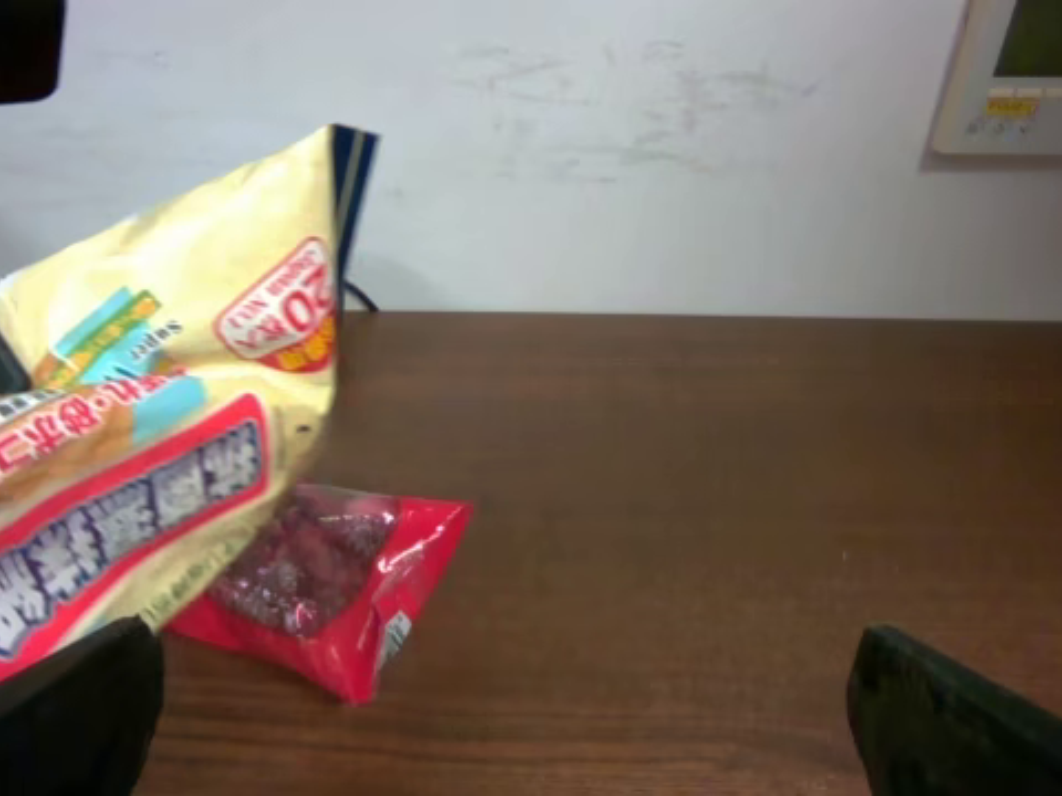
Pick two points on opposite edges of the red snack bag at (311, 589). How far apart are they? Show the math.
Physical size ≈ 7.6 cm
Edges: (281, 665), (350, 492)
Size in the image = √((350 − 281)² + (665 − 492)²) = 186 px
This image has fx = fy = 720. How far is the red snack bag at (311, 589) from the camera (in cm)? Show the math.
Distance from the camera = focal length × physical size / size in the image = 720 × 7.6 / 186 = 29.4 cm
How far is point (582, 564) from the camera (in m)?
0.353
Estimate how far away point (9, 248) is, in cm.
60.7
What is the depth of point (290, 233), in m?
0.181
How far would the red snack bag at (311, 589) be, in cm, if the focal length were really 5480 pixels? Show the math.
Distance from the camera = focal length × physical size / size in the image = 5480 × 7.6 / 186 = 223.9 cm
